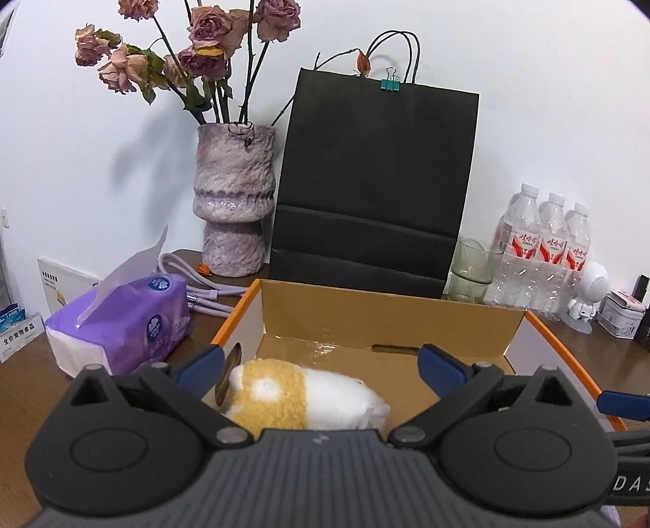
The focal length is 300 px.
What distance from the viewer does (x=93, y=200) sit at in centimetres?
62.3

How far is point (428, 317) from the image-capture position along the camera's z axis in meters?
0.326

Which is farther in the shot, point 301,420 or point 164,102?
point 164,102

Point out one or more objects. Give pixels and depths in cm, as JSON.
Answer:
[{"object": "black paper bag", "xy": [373, 182], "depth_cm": 38.9}, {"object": "purple tissue pack", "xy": [122, 321], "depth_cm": 21.3}]

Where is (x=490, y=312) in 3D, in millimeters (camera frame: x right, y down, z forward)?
(200, 48, 319)

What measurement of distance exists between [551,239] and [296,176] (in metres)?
0.433

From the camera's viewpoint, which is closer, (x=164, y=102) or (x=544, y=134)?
(x=544, y=134)

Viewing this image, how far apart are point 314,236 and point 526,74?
19.20 inches

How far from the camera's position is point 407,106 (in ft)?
1.153

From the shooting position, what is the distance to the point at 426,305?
32.1 centimetres

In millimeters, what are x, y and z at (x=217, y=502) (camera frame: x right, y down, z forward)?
(-18, 39, 38)

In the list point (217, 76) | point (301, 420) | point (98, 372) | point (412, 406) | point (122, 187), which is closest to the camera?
point (98, 372)

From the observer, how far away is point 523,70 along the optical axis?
0.358 m

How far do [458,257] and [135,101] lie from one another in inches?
29.62

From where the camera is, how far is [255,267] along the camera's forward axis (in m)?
0.498

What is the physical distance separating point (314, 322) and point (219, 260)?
220 millimetres

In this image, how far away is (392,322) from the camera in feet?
1.087

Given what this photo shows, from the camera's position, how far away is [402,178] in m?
0.379
